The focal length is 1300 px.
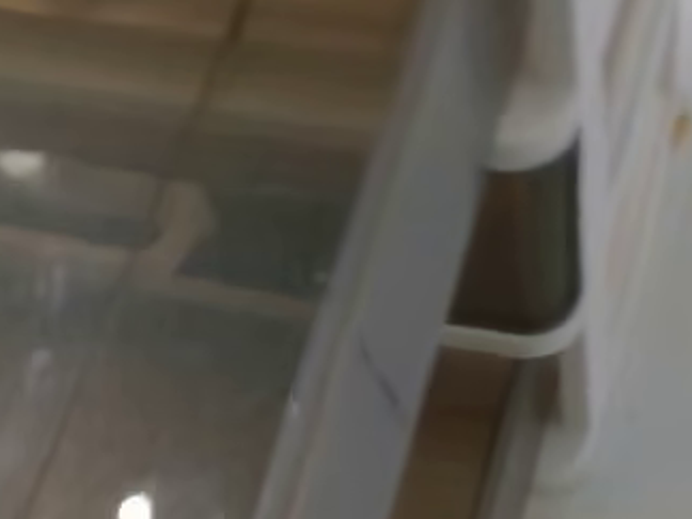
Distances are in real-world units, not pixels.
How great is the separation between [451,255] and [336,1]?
8.8 centimetres

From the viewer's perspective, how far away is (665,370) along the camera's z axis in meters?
0.496

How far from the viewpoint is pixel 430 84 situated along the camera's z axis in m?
0.265

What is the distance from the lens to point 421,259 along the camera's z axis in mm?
279

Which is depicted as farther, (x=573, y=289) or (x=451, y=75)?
(x=573, y=289)

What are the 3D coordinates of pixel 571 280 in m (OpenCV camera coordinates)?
(0.067, 0.006, 0.382)

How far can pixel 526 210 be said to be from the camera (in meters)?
0.359

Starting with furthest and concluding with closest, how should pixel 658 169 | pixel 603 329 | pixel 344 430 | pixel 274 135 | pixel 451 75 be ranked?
pixel 658 169
pixel 603 329
pixel 274 135
pixel 451 75
pixel 344 430

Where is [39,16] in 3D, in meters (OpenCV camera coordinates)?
(-0.091, -0.073, 0.394)

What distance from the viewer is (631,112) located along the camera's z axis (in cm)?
43.7

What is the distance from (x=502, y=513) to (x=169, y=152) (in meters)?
0.149

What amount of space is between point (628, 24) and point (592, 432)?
146 millimetres

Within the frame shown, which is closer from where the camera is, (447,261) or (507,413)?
(447,261)

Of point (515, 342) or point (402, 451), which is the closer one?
point (402, 451)

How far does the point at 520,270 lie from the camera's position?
0.378 m

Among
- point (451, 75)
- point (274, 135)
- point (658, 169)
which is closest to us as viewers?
point (451, 75)

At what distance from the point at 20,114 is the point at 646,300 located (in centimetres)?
25.3

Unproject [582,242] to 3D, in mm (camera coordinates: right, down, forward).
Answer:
(68, -5, 372)

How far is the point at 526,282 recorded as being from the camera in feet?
1.249

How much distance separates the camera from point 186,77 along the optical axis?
37.4 centimetres

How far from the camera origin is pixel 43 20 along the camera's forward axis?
1.290ft

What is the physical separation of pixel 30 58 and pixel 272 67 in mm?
80

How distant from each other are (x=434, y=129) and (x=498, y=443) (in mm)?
149
